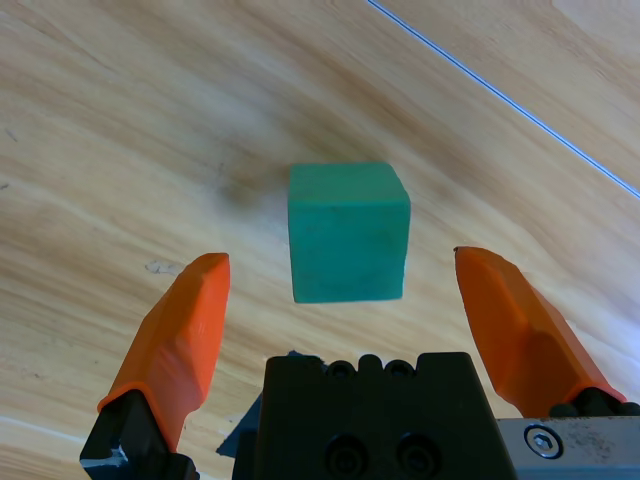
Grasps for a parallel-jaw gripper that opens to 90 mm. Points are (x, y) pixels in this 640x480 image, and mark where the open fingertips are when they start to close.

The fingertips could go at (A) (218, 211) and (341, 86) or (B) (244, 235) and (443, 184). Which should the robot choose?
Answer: B

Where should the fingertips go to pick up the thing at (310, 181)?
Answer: [[263, 219], [418, 215]]

